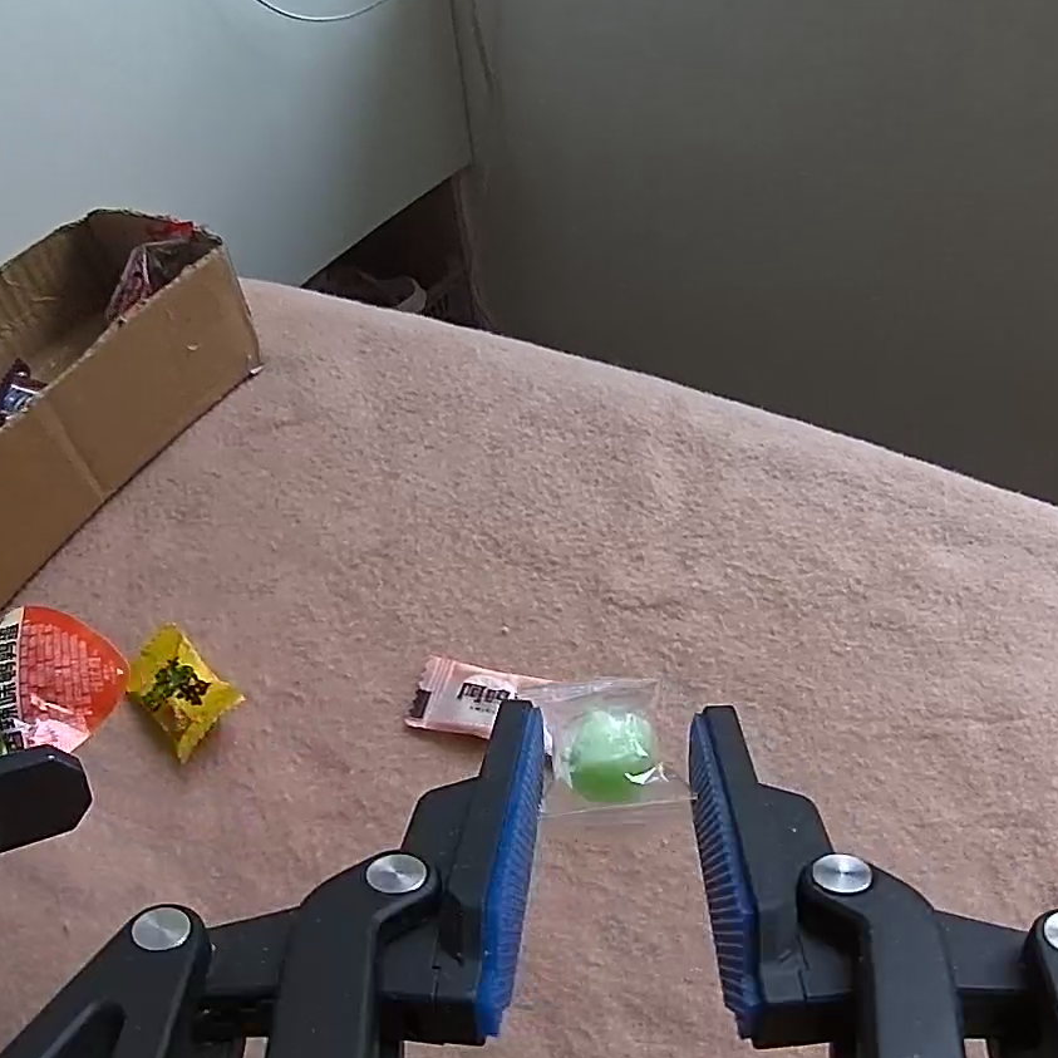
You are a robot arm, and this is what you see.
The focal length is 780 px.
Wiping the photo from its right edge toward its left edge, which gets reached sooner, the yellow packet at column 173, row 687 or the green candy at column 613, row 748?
The green candy.

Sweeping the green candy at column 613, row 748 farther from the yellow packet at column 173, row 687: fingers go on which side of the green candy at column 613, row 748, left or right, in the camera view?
Left.

